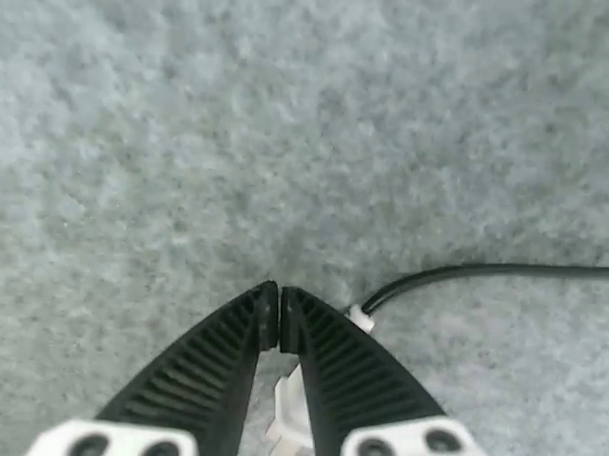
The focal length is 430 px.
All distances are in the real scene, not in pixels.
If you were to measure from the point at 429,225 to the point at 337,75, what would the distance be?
0.047 meters

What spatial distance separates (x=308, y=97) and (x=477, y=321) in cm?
8.3

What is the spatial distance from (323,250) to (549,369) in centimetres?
8.4

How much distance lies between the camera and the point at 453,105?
10.3 cm

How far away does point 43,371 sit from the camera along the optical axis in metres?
0.138

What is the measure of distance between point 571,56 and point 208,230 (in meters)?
0.098

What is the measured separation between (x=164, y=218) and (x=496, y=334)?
0.341 ft

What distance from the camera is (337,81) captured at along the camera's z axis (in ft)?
0.331

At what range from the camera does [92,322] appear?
0.427 feet

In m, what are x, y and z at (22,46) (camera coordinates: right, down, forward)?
(-0.067, -0.042, 0.098)

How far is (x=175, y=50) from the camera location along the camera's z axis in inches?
3.85

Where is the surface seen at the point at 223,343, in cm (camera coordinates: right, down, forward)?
(-2.1, 2.7, 9.9)

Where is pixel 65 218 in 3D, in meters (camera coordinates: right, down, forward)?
(-0.067, -0.003, 0.116)

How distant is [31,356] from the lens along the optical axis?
5.35 inches

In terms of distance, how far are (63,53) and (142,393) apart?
77 mm

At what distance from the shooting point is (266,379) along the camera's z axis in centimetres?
13.7

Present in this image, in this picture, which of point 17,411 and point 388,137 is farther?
point 17,411

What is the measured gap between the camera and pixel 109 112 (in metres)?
0.104

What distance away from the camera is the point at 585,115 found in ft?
0.343

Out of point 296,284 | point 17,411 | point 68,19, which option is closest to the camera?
point 68,19

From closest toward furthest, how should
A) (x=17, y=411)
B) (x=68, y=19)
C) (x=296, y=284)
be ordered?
(x=68, y=19)
(x=296, y=284)
(x=17, y=411)

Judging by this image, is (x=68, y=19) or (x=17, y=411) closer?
(x=68, y=19)

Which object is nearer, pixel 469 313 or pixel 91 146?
pixel 91 146
